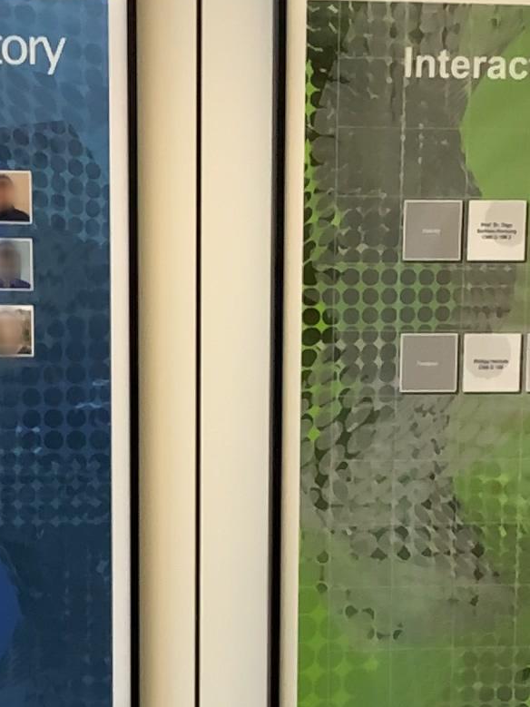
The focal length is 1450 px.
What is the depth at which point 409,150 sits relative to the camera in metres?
1.86

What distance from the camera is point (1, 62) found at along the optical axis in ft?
5.83

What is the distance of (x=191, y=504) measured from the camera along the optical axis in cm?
187

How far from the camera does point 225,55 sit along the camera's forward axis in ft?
6.04

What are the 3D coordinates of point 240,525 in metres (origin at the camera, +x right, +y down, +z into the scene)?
(-0.03, 0.22, 1.88)

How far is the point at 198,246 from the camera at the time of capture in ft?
6.07

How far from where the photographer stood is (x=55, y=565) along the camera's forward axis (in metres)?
1.82

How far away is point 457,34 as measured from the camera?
186 cm

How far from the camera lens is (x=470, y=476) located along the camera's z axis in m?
1.90

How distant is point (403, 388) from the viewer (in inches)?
73.7
